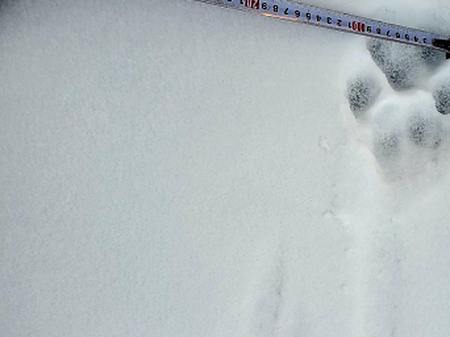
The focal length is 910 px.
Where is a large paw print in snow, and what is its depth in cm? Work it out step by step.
Pixel: (412, 100)
Edge pixels: (395, 178), (433, 11)
Size in pixels = sqrt((433 - 395)^2 + (178 - 11)^2) = 171 px
Actual size ≈ 16.0 cm
Distance = focal length * actual size / size in pixels = 910 * 16.0 / 171 = 85.1 cm
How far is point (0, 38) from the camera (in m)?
0.808
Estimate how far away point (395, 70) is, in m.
0.857
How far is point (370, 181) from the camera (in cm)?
84.8
